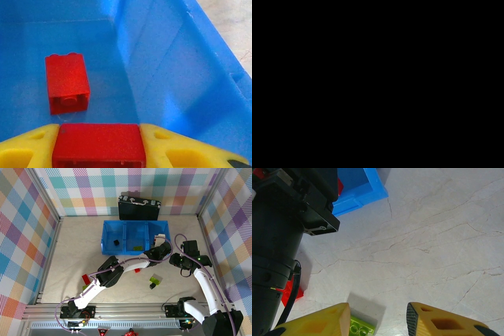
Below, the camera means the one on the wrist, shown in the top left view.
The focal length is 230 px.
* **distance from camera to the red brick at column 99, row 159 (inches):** 2.8
